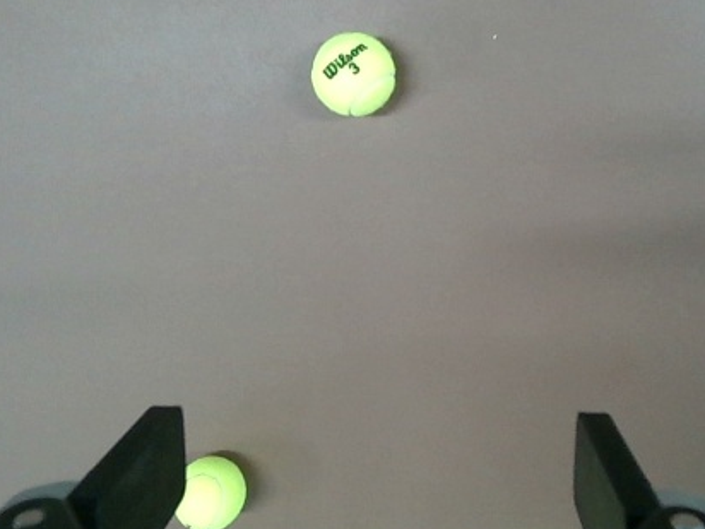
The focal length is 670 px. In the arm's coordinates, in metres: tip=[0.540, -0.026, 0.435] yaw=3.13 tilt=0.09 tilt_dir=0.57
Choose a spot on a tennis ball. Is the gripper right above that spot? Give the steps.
Tennis ball: pixel (355, 64)
Spot straight below the gripper: (447, 202)
Offset right in the picture ≈ -0.068 m
Offset up in the picture ≈ 0.119 m
Picture right, in the arm's axes = (cos(yaw), sin(yaw)) = (cos(3.13), sin(3.13)) = (-1.000, 0.012)
Picture up, in the arm's axes = (-sin(yaw), cos(yaw)) = (-0.012, -1.000)
Move = offset right × picture right + offset up × picture up = -0.068 × (-1.000, 0.012) + 0.119 × (-0.012, -1.000) = (0.067, -0.120) m
Target = tip + move = (0.540, -0.026) + (0.067, -0.120) = (0.607, -0.146) m
Length of the move = √(0.067² + (-0.120)²) = 0.137 m
Lined up (within 0.02 m)? 0.137 ≥ 0.02, so no
